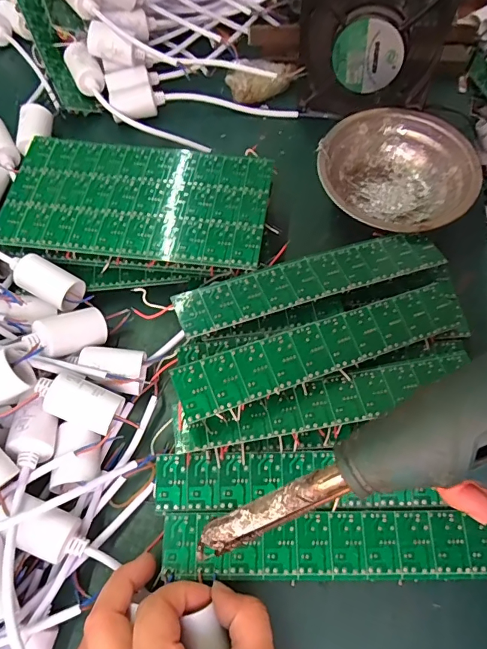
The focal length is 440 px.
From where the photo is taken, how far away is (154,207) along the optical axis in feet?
1.17

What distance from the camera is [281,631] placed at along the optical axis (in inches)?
9.35

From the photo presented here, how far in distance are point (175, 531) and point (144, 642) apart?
0.07 meters

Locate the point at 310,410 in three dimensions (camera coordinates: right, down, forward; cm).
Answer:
(4.4, 5.8, 28.0)

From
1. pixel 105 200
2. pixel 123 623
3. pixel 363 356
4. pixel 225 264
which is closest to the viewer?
pixel 123 623

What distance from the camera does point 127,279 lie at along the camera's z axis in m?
0.36

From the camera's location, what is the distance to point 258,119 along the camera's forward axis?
0.47 metres

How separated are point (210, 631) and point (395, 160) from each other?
0.40 meters

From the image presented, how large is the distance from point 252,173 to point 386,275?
0.450ft

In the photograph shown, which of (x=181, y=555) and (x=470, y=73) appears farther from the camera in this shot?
(x=470, y=73)

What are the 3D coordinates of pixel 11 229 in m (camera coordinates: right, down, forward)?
(-0.176, -0.069, 0.348)

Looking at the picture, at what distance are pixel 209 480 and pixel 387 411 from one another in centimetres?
12.3

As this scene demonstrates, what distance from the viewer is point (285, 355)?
0.29m

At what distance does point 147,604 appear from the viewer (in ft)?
0.68

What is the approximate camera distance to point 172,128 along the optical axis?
1.576ft

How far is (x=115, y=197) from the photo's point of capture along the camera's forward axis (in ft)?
1.20

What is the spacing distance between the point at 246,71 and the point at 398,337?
31.2cm

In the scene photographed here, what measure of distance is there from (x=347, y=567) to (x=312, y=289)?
0.598ft

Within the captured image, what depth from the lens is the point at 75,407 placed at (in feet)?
0.90

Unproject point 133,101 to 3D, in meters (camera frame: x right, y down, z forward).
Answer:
(-0.108, -0.214, 0.466)

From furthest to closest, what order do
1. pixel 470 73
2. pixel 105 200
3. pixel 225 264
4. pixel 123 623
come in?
pixel 470 73 > pixel 105 200 > pixel 225 264 > pixel 123 623

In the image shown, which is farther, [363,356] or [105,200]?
[105,200]
